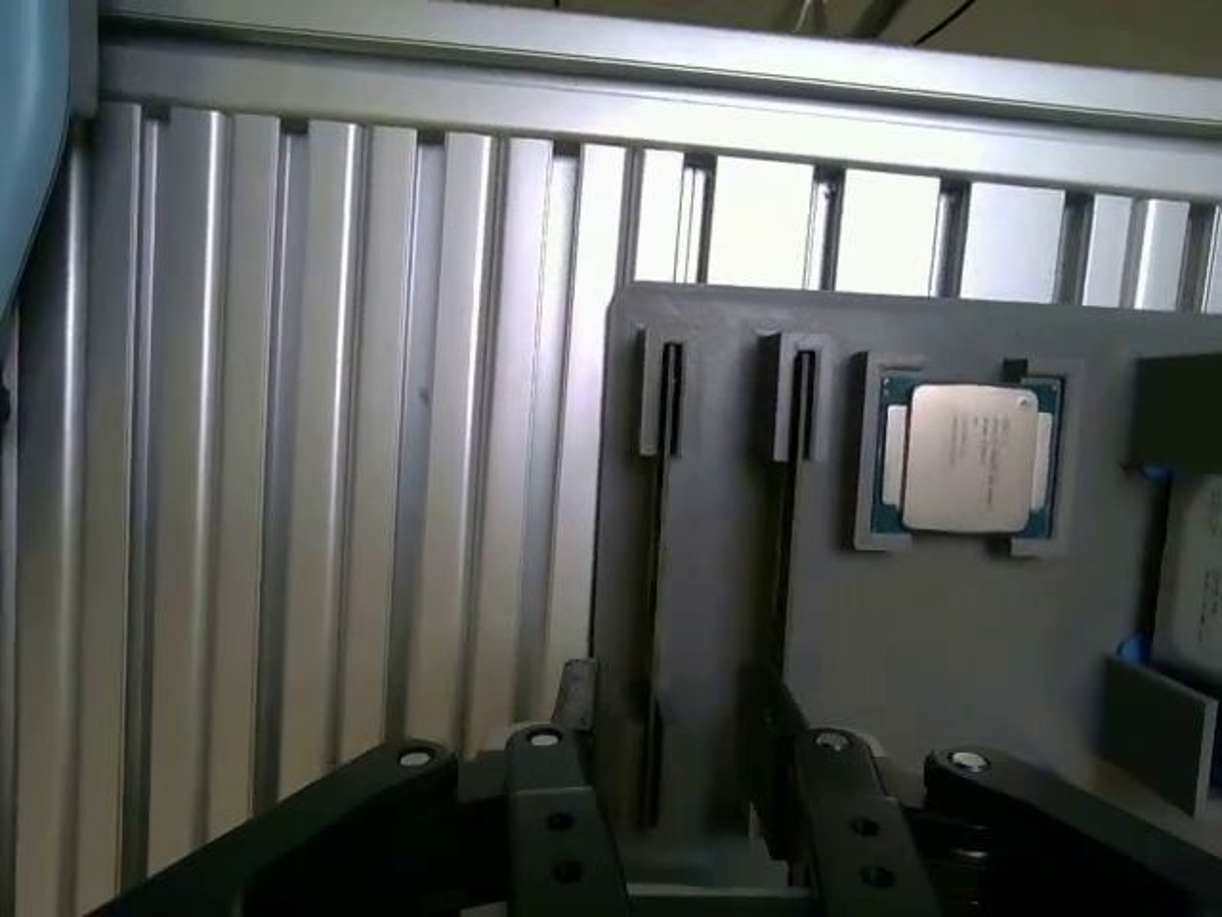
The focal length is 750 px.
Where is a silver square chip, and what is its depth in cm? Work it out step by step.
Pixel: (974, 434)
Edges: (965, 531), (975, 386)
Span in pixels = √((975 - 965)² + (531 - 386)²) = 145 px
Actual span ≈ 4.2 cm
Distance = focal length × actual span / span in pixels = 750 × 4.2 / 145 = 21.7 cm
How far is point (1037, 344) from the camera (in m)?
0.23
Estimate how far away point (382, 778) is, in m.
0.09
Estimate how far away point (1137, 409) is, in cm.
22.8
